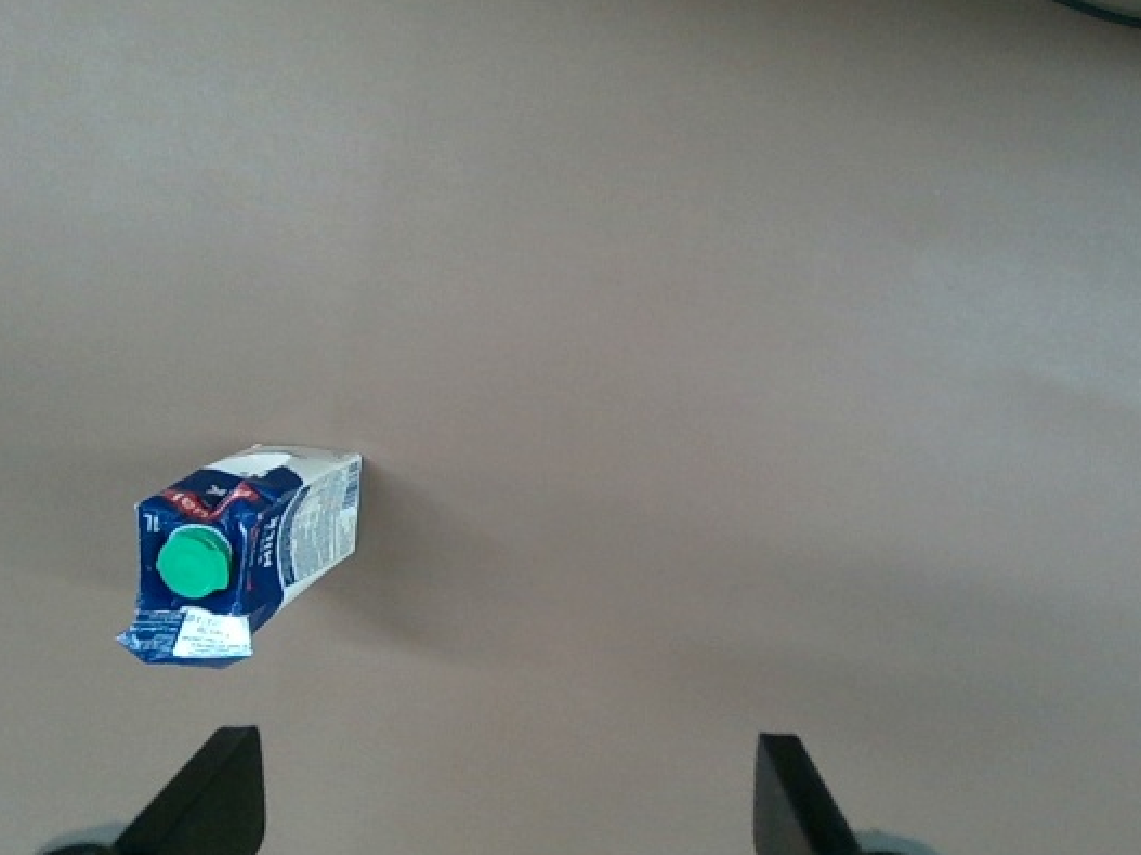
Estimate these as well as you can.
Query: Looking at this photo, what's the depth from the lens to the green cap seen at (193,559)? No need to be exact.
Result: Somewhere near 38 centimetres.
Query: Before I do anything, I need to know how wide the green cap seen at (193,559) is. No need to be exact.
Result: Best guess: 3 centimetres.
